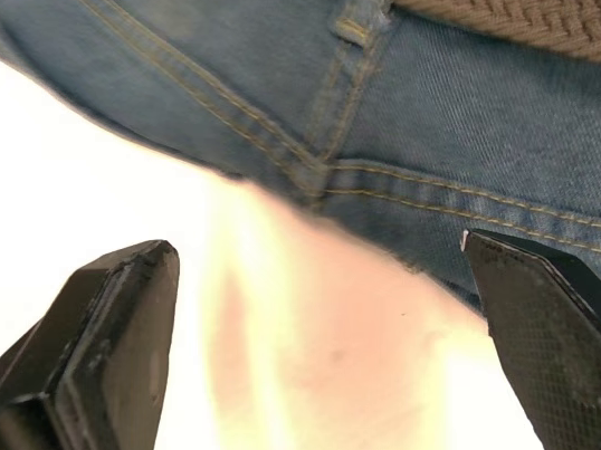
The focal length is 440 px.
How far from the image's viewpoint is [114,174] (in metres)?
0.20

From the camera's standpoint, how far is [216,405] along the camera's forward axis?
0.17 m

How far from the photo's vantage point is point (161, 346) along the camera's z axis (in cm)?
8.6

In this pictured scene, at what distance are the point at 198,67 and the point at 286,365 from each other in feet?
0.40

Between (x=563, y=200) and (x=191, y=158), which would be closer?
(x=563, y=200)

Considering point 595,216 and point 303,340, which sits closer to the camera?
point 595,216

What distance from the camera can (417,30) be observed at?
0.460ft

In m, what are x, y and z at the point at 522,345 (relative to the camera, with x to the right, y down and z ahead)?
(0.040, 0.022, 0.080)

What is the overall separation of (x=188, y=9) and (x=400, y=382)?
167 mm

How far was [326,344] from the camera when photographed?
0.16m

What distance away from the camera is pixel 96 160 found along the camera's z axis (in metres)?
0.21

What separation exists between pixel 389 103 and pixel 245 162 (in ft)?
0.20

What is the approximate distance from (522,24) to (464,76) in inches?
0.82

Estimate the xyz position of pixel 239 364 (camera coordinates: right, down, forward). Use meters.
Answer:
(-0.024, 0.055, 0.172)

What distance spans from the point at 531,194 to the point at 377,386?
0.270 feet

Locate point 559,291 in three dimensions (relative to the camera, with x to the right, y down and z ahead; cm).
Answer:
(4.1, 1.0, 6.9)

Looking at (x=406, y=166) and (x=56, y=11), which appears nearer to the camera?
(x=406, y=166)

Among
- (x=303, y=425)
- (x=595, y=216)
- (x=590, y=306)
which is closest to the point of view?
(x=590, y=306)

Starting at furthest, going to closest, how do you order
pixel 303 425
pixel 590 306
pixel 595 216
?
pixel 303 425 → pixel 595 216 → pixel 590 306

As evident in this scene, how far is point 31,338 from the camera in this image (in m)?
0.06

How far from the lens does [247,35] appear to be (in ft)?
0.54

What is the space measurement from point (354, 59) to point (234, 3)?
58 millimetres

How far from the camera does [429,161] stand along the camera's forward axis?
0.454 feet
